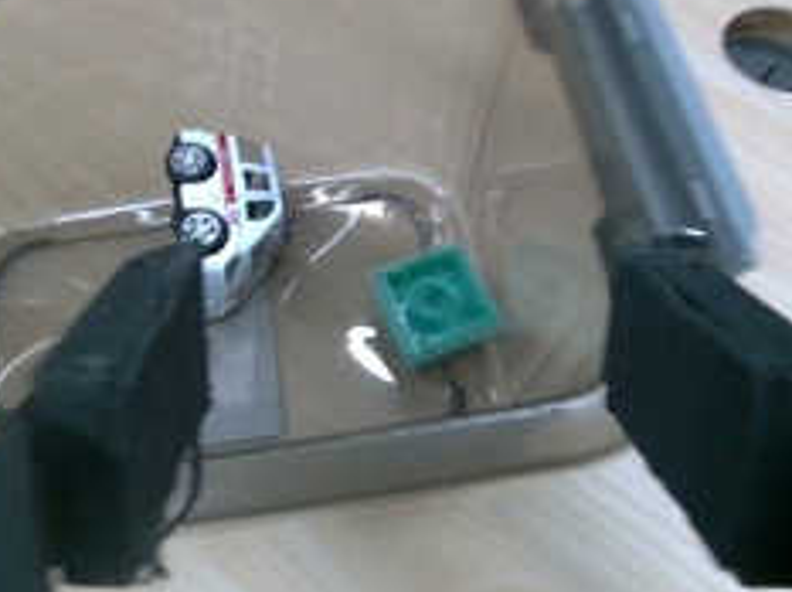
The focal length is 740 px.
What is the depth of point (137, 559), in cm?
7.3
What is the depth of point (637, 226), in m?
0.14
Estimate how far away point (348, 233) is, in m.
0.29
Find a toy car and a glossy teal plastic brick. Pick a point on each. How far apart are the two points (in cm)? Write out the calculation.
Toy car: pixel (232, 216), depth ≈ 24.6 cm
Glossy teal plastic brick: pixel (429, 287), depth ≈ 25.0 cm
Gap in the image plane ≈ 7.0 cm
Depth gap = 25.0 − 24.6 = 0.4 cm
Total distance = √(gap in the image plane² + depth gap²) = √(7.0² + 0.4²) = 7.0 cm
